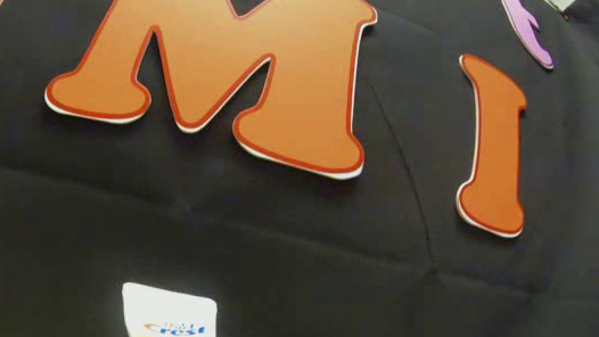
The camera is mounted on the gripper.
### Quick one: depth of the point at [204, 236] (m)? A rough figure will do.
0.36 meters.

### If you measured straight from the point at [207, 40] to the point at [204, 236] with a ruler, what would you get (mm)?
259 millimeters.

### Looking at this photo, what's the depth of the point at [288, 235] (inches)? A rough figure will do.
15 inches.

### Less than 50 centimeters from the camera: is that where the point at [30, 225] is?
Yes.

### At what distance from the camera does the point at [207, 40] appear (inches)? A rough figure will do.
16 inches.

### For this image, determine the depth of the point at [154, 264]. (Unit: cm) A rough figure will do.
34 centimeters.

